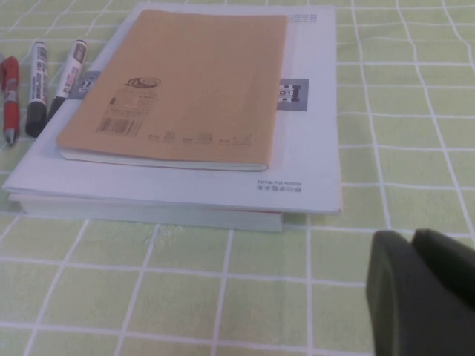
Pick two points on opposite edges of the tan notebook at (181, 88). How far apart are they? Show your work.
Real size ≈ 14.2 cm
Edge pixels: (94, 84), (277, 94)
Apparent size = √((277 - 94)² + (94 - 84)²) = 183 px
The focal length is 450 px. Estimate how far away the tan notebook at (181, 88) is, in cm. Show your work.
Depth = focal length · real size / apparent size = 450 · 14.2 / 183 = 34.9 cm
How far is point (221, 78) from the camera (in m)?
0.354
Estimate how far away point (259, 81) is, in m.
0.348
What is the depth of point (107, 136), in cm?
30.5
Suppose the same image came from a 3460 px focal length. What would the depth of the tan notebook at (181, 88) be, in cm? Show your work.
Depth = focal length · real size / apparent size = 3460 · 14.2 / 183 = 268.5 cm
